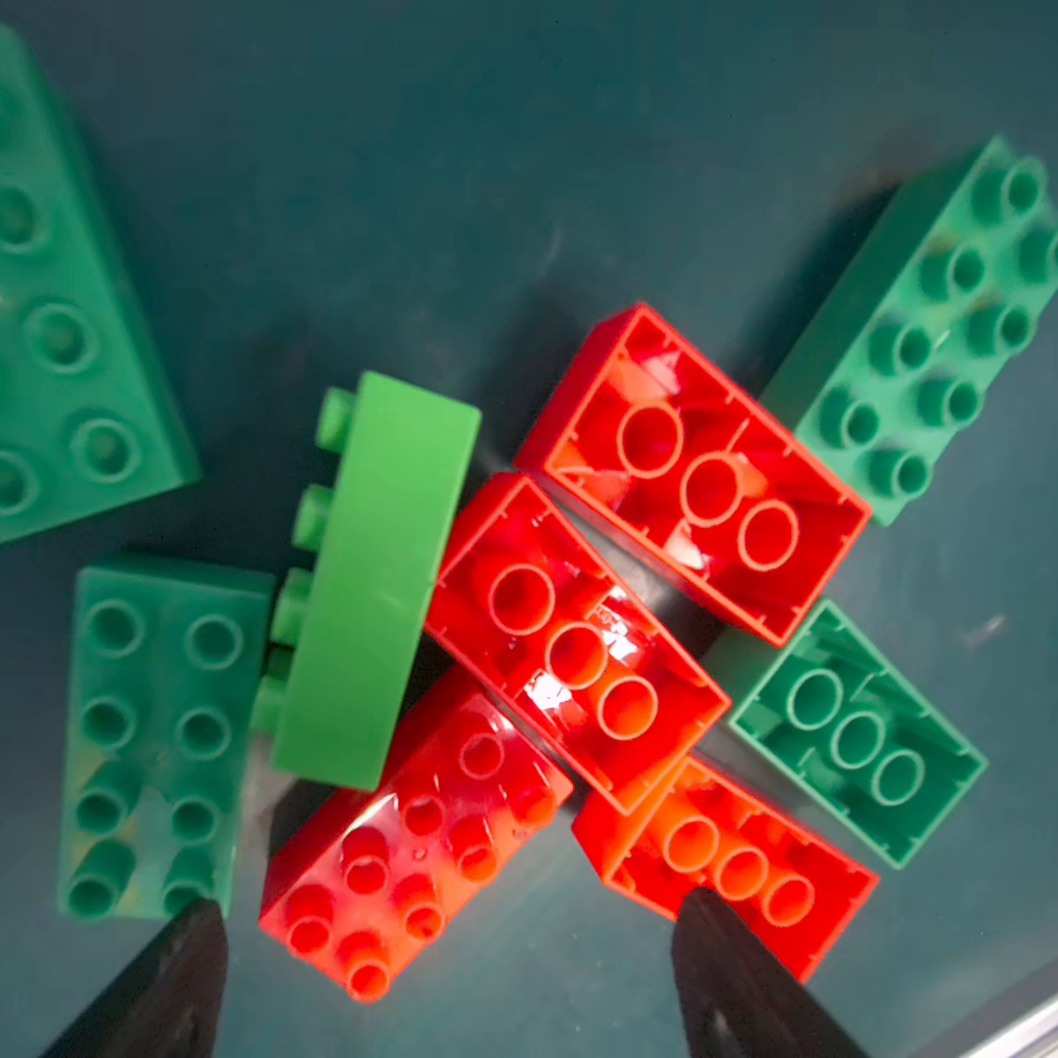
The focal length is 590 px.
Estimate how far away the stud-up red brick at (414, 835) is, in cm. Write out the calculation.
Actual span ≈ 6.1 cm
Opposite edges: (300, 957), (516, 728)
Span in the image = √((516 - 300)² + (957 - 728)²) = 315 px
Distance from the camera = focal length · actual span / span in the image = 590 · 6.1 / 315 = 11.4 cm
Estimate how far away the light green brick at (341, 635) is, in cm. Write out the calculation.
Actual span ≈ 6.3 cm
Opposite edges: (302, 778), (410, 384)
Span in the image = √((410 - 302)² + (778 - 384)²) = 409 px
Distance from the camera = focal length · actual span / span in the image = 590 · 6.3 / 409 = 9.1 cm
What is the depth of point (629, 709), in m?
0.119
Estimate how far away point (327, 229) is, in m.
0.111
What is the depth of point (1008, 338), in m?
0.118
